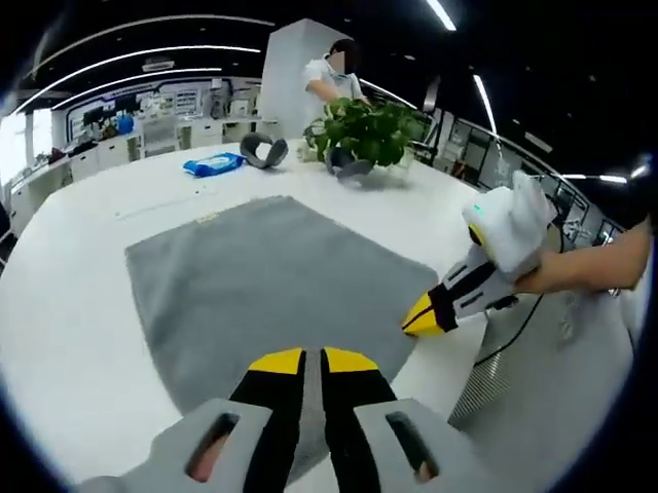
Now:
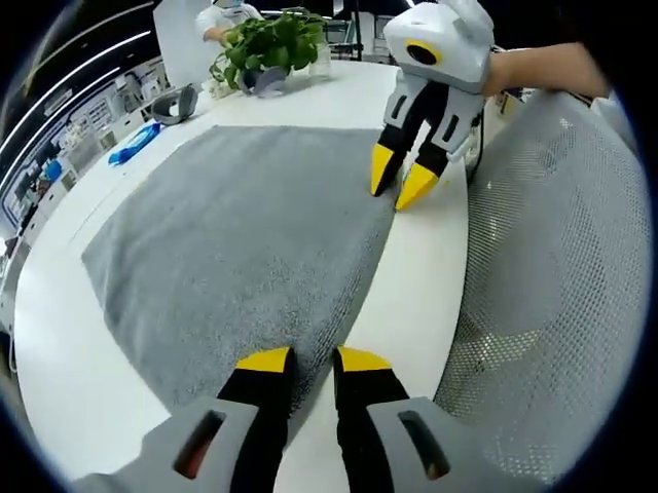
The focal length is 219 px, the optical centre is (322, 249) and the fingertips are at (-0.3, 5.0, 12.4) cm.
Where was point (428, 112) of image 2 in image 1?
[470, 283]
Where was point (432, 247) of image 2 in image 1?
[433, 378]
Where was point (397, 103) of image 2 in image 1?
[458, 269]
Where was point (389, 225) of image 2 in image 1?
[407, 356]
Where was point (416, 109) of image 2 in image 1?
[467, 279]
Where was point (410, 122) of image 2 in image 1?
[456, 288]
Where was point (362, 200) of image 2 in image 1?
[395, 333]
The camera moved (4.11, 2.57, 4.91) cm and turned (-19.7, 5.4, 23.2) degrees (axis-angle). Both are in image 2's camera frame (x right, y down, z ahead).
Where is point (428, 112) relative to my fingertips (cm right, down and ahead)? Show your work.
In image 1: (470, 283)
Lens distortion: too large to triangulate
Depth by eye ≈ 15.7 cm
Right of the camera ≈ 10.0 cm
Down from the camera ≈ -12.9 cm
From the fingertips = (right, down, depth) - fingertips = (10.0, -12.9, 15.7) - (-0.3, 5.0, 12.4) = (10.3, -17.9, 3.3) cm
Would closing now pinch that exact spot? no
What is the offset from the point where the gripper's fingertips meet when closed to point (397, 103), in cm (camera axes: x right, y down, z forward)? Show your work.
In image 1: (458, 269)
Lens distortion: too large to triangulate
Depth by eye ≈ 15.8 cm
Right of the camera ≈ 6.9 cm
Down from the camera ≈ -13.4 cm
From the fingertips = (right, down, depth) - fingertips = (6.9, -13.4, 15.8) - (-0.3, 5.0, 12.4) = (7.2, -18.4, 3.4) cm
Would closing now pinch that exact spot? no
